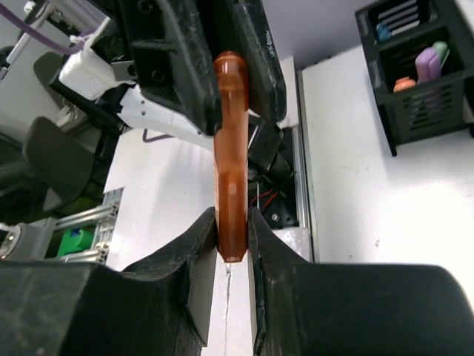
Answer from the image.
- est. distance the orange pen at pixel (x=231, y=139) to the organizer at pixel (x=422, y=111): 35.2 cm
